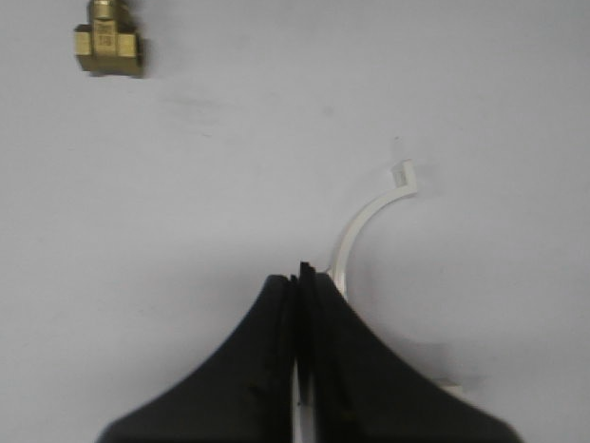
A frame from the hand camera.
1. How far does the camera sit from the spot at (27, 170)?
27.2 cm
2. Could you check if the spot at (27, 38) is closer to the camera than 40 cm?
Yes
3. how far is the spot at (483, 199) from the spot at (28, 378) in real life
28.4 cm
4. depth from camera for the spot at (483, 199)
29.7 cm
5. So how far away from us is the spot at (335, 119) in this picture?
29.5 cm
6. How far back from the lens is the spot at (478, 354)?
28.3 cm
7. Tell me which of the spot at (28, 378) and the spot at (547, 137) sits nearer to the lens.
The spot at (28, 378)
